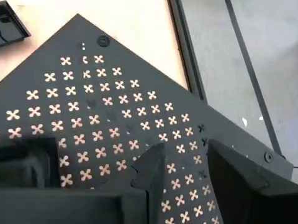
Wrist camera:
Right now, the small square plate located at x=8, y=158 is 9.6 cm from the gripper tips.
